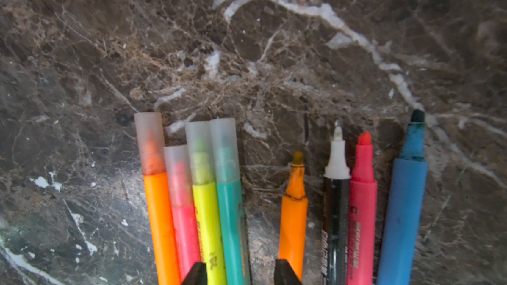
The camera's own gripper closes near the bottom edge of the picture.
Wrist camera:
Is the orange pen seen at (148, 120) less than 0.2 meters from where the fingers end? yes
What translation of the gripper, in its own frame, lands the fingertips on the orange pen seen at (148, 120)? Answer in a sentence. The gripper should go 0.056 meters left, 0.053 meters up and 0.053 meters forward.
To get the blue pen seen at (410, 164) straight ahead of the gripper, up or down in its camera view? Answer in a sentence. Go up.
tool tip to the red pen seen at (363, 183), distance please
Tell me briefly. 0.080 meters in a straight line.
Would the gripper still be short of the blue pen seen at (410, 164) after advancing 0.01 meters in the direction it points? yes
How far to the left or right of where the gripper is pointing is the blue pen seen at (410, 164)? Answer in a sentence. My estimate is 0.092 meters right.
